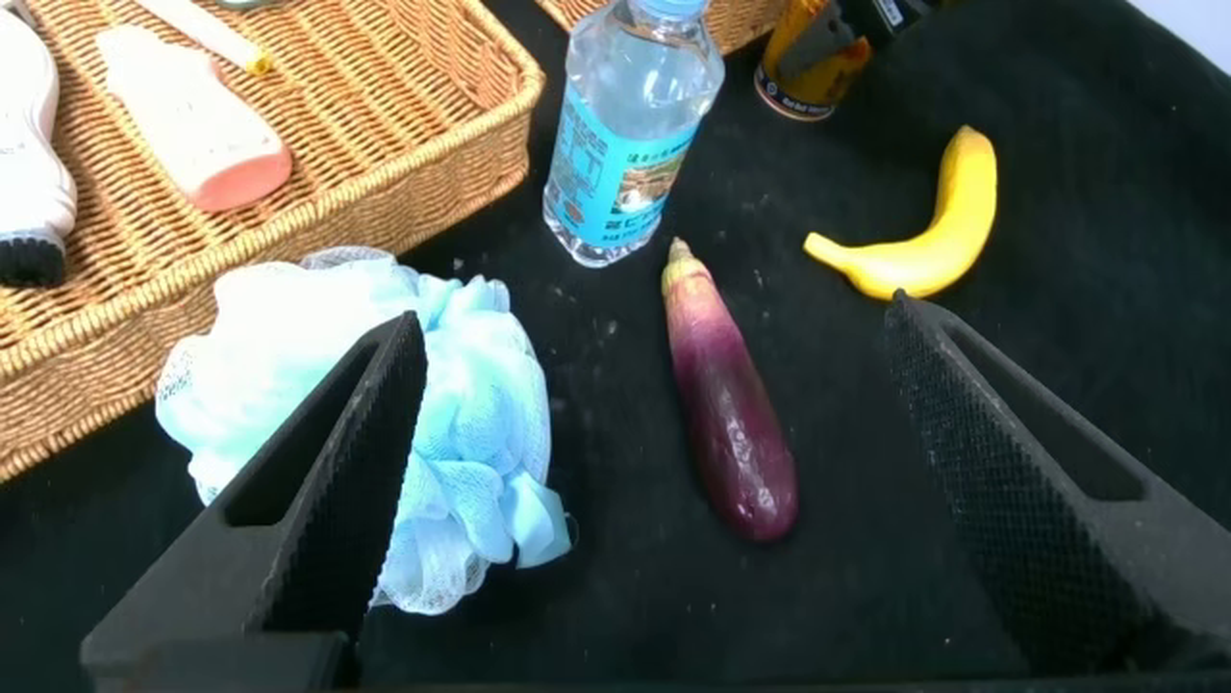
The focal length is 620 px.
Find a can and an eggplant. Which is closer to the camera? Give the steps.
Can: pixel (814, 58), depth ≈ 37.8 cm
Eggplant: pixel (741, 453), depth ≈ 28.6 cm
Compare the depths: 28.6 < 37.8
Closer to the camera: eggplant
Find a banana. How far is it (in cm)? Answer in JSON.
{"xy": [920, 262], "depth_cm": 37.1}
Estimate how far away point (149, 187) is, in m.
0.312
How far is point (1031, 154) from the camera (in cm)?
47.6
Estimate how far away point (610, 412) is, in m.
0.317
